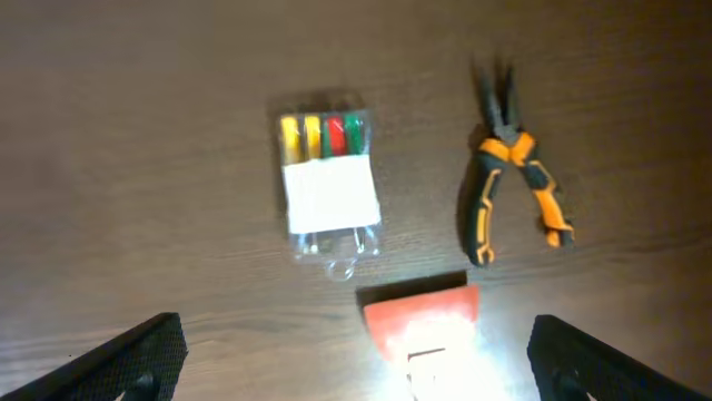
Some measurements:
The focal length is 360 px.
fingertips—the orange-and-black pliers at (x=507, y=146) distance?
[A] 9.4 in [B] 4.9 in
[A] 9.4 in
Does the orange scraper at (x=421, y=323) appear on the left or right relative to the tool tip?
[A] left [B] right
[B] right
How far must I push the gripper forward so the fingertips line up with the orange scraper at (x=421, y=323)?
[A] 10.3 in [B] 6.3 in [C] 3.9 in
[B] 6.3 in
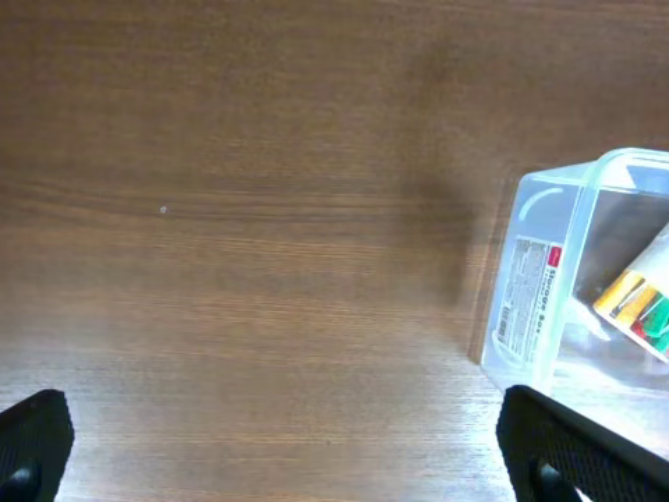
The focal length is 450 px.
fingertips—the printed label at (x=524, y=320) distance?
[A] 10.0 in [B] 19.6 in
[A] 10.0 in
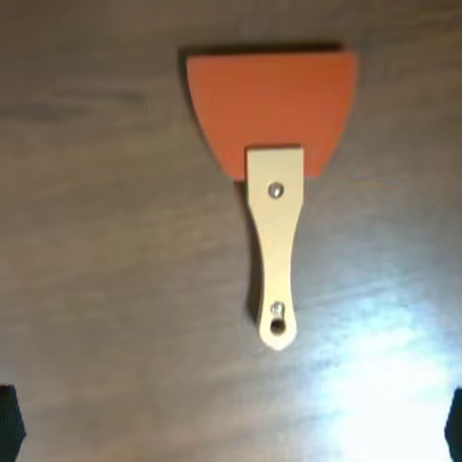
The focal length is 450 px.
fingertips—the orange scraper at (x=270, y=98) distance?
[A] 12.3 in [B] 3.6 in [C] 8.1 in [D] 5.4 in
[C] 8.1 in
